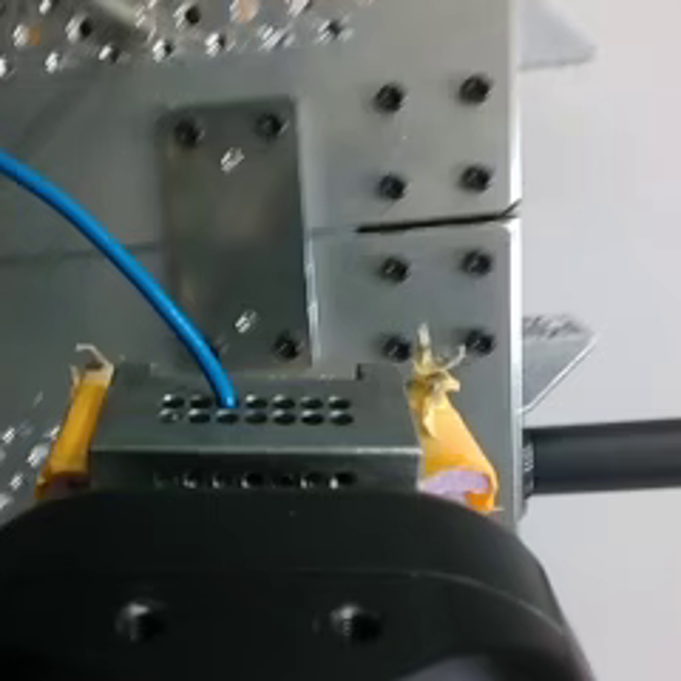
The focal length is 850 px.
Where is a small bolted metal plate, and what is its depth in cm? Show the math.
Position in the image: (228, 146)
Endpoints: (165, 242), (301, 231)
Apparent size = sqrt((301 - 165)^2 + (242 - 231)^2) = 136 px
True size: about 5.3 cm
Depth = focal length * true size / apparent size = 850 * 5.3 / 136 = 33.1 cm
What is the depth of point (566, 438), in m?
0.367
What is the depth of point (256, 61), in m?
0.312
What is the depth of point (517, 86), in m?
0.308
